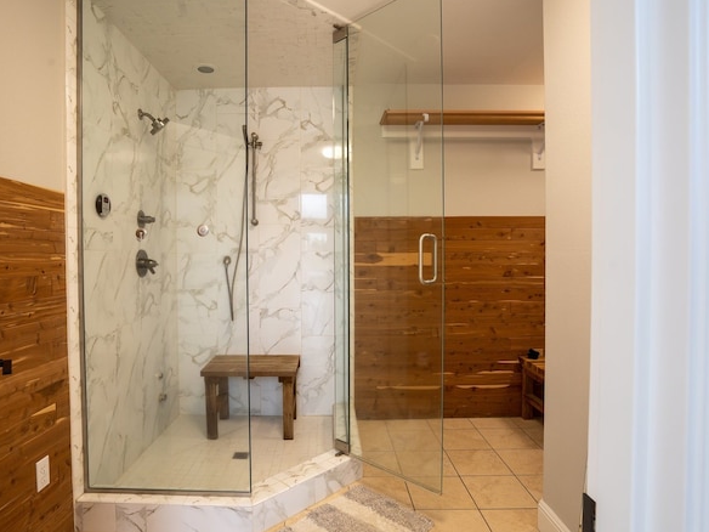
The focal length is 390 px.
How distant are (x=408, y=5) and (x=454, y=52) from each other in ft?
2.49

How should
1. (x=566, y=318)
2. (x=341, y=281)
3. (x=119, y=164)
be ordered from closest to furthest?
(x=566, y=318) → (x=119, y=164) → (x=341, y=281)

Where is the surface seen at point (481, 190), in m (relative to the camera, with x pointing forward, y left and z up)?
(3.15, -1.02, 0.61)

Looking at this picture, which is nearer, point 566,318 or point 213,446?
point 566,318

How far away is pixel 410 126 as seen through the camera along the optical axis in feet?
6.89

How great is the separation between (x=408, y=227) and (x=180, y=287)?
1.29 metres

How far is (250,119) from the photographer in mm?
2842

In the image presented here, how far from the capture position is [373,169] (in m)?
2.25

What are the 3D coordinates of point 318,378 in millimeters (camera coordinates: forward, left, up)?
(2944, 271, -843)

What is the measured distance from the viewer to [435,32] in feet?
6.27

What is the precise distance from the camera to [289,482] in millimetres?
1970

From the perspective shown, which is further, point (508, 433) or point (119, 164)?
point (508, 433)

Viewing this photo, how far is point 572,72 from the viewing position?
62.0 inches

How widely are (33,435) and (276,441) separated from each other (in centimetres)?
129

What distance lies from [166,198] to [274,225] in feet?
2.94

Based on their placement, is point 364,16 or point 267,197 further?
point 267,197

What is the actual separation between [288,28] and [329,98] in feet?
2.28

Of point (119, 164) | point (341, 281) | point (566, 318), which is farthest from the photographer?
point (341, 281)

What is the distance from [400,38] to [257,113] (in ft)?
4.11

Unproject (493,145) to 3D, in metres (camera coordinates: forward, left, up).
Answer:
(3.15, -1.11, 0.97)

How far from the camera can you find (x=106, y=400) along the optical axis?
1.96 metres

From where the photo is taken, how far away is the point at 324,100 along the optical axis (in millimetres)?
2883

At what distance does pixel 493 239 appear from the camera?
3138 mm
